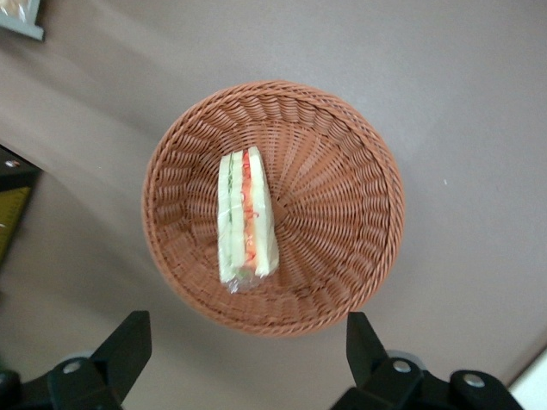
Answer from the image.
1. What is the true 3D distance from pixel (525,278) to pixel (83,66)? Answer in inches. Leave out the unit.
23.9
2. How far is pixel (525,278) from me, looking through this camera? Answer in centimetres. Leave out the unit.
41.7
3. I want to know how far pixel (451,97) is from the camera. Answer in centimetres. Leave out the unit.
37.7
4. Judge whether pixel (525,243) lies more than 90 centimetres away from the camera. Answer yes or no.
No
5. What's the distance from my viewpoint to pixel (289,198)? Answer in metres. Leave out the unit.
0.402
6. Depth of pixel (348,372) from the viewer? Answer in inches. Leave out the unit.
18.5
